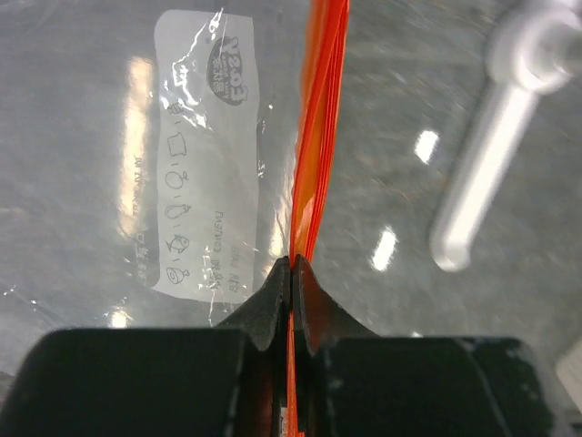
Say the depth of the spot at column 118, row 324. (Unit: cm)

Depth: 29.8 cm.

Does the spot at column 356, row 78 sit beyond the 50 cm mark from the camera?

No.

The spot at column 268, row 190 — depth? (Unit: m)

I'd say 0.278 m.

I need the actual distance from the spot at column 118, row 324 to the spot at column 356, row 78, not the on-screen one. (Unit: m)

It comes to 0.274 m.

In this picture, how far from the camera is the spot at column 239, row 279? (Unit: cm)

30.7 cm, roughly.

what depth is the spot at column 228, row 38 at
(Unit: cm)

About 22.7 cm.

